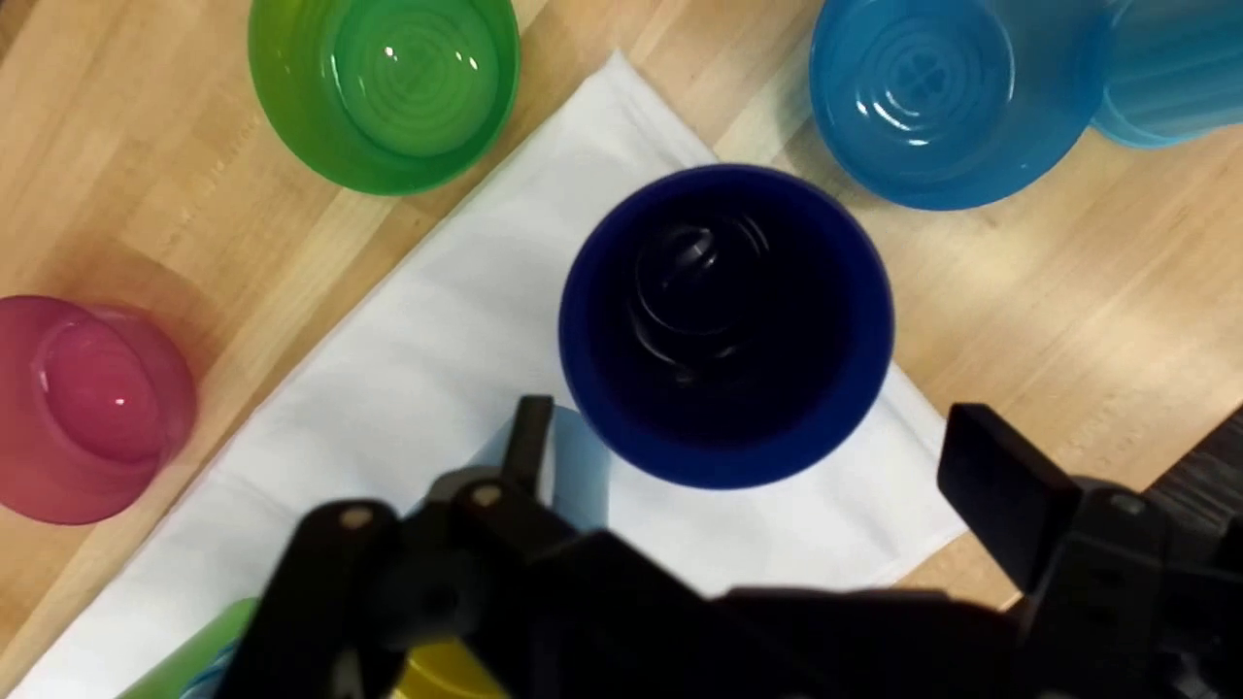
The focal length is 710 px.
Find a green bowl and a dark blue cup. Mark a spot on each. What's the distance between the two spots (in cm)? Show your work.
Green bowl: at (386, 74), depth ≈ 35.3 cm
Dark blue cup: at (722, 234), depth ≈ 32.9 cm
Gap across the image ≈ 18.3 cm
Depth gap = 35.3 − 32.9 = 2.4 cm
Total distance = √(gap across the image² + depth gap²) = √(18.3² + 2.4²) = 18.5 cm
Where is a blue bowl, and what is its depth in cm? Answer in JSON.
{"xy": [956, 81], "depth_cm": 33.5}
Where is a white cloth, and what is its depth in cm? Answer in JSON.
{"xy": [390, 406], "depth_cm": 38.7}
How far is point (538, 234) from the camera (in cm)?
36.2
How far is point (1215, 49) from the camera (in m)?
0.25
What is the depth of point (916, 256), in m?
0.36
